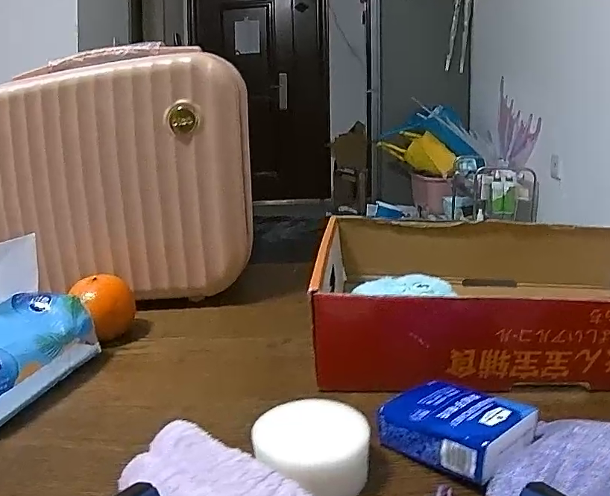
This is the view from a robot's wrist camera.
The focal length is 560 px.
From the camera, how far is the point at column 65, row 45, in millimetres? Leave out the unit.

2448

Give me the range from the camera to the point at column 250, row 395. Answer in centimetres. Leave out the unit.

36.2

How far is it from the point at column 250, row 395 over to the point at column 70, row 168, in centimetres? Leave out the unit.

27.7

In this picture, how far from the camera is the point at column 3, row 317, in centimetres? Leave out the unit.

36.7

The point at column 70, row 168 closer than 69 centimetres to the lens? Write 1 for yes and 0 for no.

1

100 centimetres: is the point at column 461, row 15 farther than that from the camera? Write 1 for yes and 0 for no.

1

